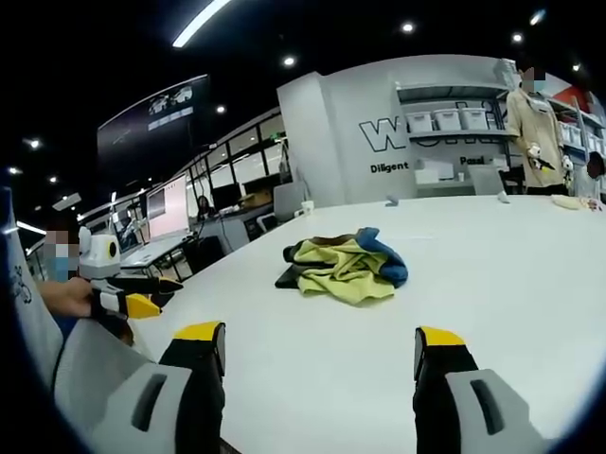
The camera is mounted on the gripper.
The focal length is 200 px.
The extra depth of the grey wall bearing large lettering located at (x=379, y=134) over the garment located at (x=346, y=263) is 2.01 m.
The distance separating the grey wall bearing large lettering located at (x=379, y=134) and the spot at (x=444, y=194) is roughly 1.19 m.
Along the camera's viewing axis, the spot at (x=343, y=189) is 2.68 m out.
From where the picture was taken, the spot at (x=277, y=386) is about 0.19 m away.
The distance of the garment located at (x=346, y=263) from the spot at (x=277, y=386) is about 0.26 m.
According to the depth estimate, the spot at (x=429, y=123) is 1.62 m from the camera.
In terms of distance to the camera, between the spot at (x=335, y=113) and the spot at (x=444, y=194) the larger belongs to the spot at (x=335, y=113).
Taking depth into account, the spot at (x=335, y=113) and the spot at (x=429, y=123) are 1.43 m apart.
